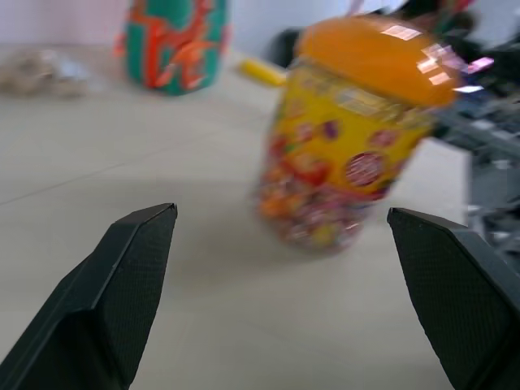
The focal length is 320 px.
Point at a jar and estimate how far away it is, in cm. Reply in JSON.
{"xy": [349, 135], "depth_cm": 25.4}
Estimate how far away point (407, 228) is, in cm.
9.2
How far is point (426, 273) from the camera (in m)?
0.079
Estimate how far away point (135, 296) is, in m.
0.069
